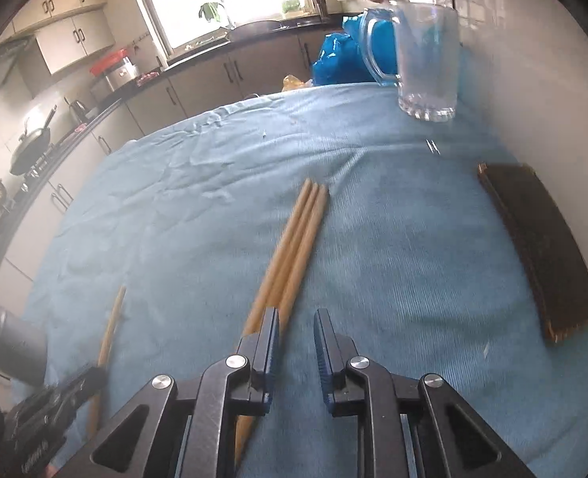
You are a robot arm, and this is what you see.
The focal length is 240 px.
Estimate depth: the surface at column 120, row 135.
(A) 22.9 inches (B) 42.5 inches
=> B
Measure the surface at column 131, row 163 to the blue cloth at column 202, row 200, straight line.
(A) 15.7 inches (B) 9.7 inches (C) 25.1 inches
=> B
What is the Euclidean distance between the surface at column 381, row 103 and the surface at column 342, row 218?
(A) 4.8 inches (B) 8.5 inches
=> B
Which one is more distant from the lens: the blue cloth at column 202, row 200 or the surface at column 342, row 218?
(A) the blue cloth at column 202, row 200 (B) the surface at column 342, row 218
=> A
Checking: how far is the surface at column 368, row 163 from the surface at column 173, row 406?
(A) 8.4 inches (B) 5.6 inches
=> A
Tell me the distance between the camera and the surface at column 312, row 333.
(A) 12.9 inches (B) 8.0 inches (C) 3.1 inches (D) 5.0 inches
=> D
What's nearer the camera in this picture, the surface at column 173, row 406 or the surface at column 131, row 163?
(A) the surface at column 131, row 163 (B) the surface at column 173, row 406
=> B
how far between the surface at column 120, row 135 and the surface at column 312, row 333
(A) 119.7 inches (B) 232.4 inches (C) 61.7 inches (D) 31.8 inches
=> C
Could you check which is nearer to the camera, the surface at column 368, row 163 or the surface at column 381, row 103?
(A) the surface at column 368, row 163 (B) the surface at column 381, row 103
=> A
